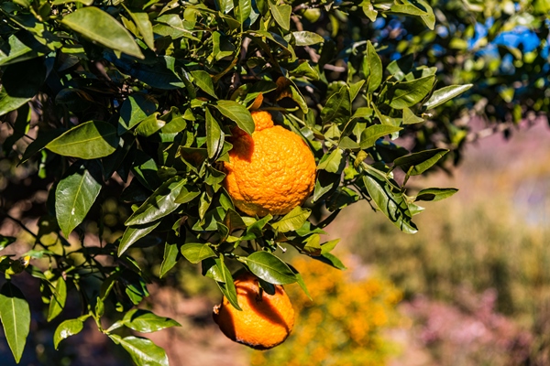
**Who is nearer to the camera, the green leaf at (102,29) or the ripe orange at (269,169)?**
the green leaf

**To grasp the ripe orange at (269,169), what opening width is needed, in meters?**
roughly 0.084 meters

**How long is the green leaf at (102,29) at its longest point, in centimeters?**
roughly 6.4 centimeters

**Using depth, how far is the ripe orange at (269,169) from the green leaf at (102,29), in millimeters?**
roughly 226 millimeters

